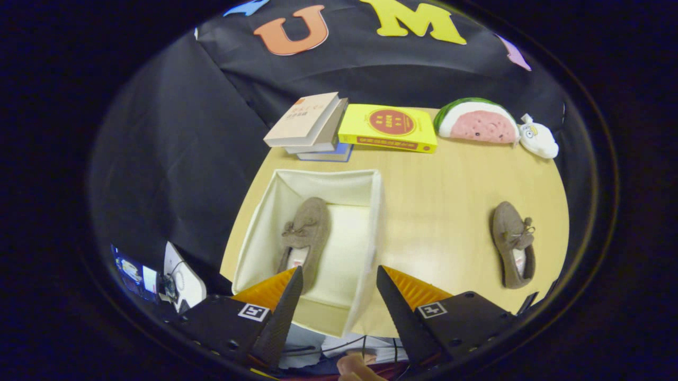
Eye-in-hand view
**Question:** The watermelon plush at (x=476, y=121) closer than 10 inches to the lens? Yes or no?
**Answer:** no

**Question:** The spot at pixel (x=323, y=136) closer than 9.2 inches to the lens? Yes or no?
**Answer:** no

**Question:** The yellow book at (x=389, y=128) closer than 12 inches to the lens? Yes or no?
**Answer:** no

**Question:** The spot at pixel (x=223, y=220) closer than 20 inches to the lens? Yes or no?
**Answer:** no

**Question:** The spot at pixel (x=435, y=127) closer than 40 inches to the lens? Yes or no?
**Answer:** yes

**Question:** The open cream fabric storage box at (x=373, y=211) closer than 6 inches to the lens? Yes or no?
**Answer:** no

